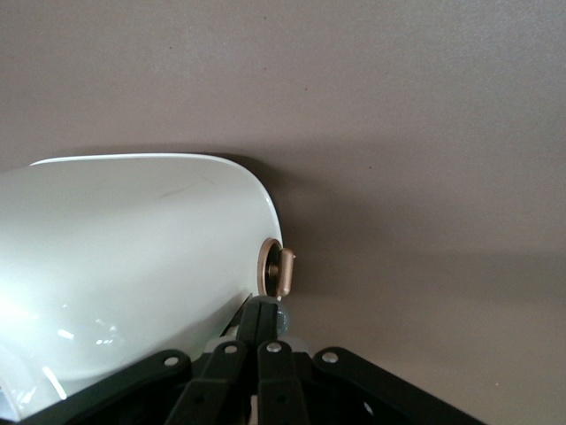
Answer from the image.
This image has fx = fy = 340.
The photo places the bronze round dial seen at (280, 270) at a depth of 20.4 cm.
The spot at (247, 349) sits 11.8 cm from the camera.
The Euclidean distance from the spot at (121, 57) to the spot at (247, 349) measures 21.6 cm.
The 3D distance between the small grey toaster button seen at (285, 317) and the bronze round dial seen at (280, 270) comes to 5.2 cm.
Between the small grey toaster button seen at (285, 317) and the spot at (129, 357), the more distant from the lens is the small grey toaster button seen at (285, 317).
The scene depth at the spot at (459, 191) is 20.3 cm.
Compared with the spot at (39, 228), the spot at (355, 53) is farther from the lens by 7.4 cm.
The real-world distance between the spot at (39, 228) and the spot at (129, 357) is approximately 5.6 cm.
